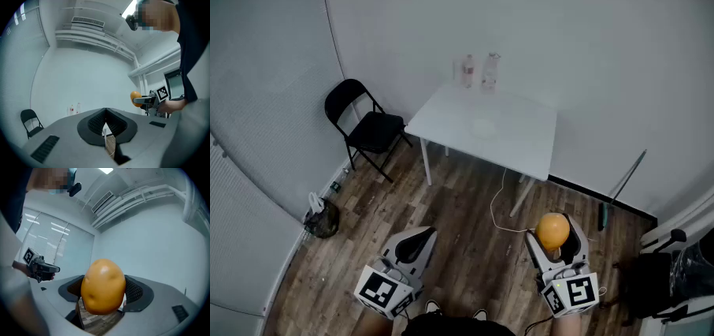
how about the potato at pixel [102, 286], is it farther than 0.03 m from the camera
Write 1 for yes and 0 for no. 1
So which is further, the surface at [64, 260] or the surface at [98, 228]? surface at [98, 228]
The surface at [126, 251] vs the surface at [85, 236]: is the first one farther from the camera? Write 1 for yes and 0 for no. 0
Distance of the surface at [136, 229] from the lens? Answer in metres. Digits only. 1.12
